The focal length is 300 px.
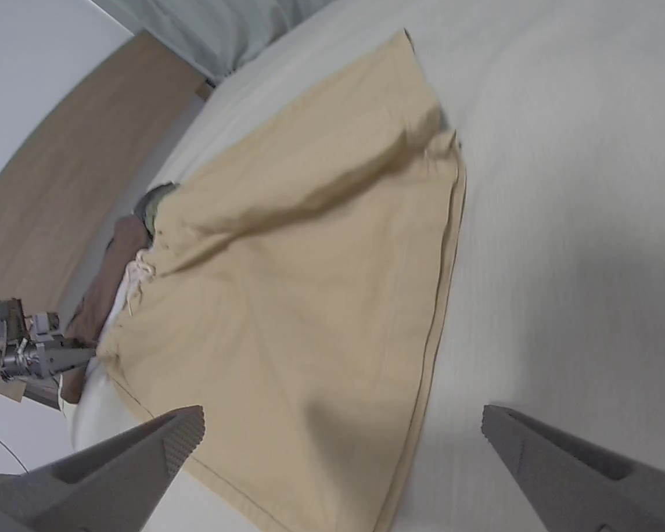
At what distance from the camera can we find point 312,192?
200 mm

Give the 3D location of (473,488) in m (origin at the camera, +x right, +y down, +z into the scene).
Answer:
(0.052, 0.082, 0.089)

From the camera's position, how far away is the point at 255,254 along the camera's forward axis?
0.853 feet

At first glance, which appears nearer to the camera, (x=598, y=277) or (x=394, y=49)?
(x=598, y=277)

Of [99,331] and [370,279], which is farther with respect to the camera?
[99,331]

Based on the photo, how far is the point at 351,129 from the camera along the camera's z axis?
18.7 cm

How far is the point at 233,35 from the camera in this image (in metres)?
1.057

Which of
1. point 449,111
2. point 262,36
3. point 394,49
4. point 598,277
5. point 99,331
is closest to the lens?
point 598,277

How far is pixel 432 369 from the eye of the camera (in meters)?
0.123

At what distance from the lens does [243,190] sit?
23.4cm

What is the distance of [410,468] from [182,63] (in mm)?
1644

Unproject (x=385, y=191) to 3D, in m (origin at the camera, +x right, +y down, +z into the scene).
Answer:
(0.035, -0.048, 0.191)

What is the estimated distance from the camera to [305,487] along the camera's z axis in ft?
0.431

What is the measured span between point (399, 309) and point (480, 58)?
211 mm

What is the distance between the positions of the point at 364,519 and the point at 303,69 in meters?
0.614

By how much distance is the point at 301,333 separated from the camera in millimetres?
184

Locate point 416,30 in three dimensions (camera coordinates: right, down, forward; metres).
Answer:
(0.100, -0.283, 0.296)

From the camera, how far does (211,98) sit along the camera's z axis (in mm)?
1186

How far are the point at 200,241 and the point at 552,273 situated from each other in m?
0.310

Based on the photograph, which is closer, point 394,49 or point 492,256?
point 492,256

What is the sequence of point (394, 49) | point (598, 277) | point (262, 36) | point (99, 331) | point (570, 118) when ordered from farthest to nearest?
point (262, 36), point (99, 331), point (394, 49), point (570, 118), point (598, 277)

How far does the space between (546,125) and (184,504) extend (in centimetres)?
34.3

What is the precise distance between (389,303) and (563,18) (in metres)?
0.267
